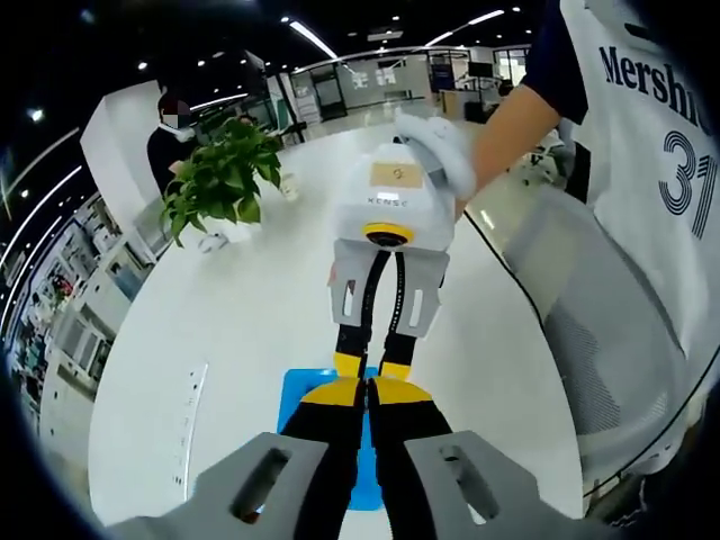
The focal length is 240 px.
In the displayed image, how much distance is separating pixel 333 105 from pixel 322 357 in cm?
657.9

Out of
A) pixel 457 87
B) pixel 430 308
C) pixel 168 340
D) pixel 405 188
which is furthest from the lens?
pixel 457 87

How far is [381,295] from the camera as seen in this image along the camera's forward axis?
393 mm

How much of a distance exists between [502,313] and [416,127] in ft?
1.008

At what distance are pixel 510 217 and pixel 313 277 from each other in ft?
6.006

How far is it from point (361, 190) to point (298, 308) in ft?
1.108

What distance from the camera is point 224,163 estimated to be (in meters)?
0.435

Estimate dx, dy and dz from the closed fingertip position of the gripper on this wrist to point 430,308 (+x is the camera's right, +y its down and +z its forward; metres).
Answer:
(0.043, -0.032, 0.045)

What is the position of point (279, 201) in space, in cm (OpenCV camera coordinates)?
(-29.6, -24.0, 77.2)

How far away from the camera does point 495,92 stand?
3317 millimetres

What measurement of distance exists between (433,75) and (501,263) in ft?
19.584

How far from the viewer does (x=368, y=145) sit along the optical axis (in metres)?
1.047

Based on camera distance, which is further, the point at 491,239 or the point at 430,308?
the point at 491,239

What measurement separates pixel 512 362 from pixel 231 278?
1.969 ft

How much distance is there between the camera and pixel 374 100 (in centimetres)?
488.8

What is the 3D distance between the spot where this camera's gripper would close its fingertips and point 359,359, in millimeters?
50

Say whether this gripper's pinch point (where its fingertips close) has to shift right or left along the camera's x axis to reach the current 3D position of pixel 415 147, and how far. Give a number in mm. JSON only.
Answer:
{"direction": "right", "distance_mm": 25}

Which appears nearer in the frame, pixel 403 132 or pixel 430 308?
pixel 403 132

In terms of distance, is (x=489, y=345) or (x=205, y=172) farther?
(x=205, y=172)

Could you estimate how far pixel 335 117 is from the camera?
17.637 ft

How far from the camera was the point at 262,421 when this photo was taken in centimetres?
26.7

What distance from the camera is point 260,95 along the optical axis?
4.035 m

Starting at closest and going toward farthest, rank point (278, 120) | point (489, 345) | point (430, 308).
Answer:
point (430, 308), point (489, 345), point (278, 120)

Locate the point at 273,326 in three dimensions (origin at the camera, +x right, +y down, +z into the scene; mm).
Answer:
(-159, 100, 391)

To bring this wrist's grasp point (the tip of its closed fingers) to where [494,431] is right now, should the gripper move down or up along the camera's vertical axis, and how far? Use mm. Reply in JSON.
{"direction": "down", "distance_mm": 132}

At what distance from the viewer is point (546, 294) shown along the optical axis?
30.9cm

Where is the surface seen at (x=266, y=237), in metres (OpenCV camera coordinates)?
(-0.271, -0.090, 0.614)
